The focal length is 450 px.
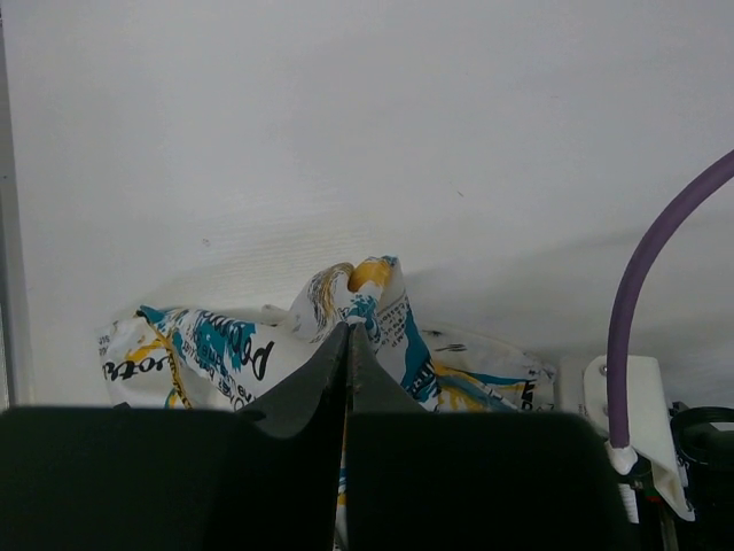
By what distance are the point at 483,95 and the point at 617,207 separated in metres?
0.148

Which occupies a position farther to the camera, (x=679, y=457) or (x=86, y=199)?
(x=86, y=199)

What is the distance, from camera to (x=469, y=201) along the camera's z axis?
1.214 ft

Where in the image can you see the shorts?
[384,301]

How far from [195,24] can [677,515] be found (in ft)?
1.607

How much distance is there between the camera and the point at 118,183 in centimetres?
37.4

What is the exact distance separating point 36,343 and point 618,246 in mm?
486

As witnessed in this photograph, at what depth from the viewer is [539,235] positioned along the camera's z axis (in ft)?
1.200

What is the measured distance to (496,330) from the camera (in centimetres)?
35.5

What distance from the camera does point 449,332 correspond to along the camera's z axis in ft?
1.157

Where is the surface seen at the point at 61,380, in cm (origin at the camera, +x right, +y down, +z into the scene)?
(-24.8, 8.5, 35.2)

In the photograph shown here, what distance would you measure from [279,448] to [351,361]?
0.066m

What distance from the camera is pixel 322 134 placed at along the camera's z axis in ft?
1.242

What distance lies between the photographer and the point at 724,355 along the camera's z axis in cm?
35.2

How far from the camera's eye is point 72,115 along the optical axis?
0.383m

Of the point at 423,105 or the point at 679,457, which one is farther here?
the point at 423,105

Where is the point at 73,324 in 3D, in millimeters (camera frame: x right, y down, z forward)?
(-242, 40, 358)
